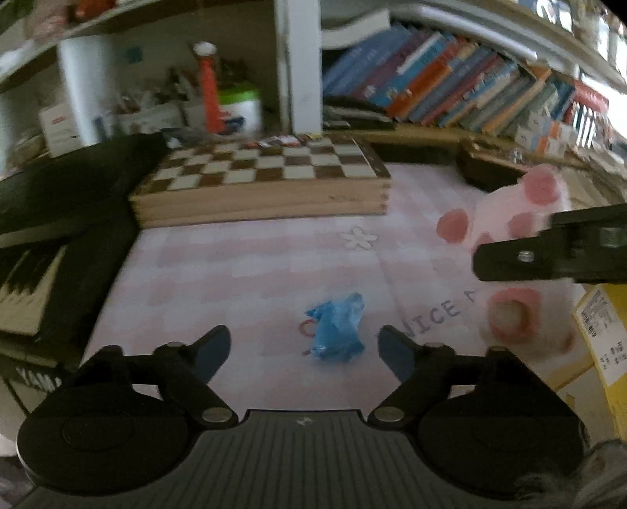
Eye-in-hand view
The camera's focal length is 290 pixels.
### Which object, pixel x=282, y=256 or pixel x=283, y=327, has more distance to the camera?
pixel x=282, y=256

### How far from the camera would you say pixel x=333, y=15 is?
450 mm

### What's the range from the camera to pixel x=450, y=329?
202 mm

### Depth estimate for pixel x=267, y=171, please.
299 mm

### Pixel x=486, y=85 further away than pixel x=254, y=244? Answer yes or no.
yes

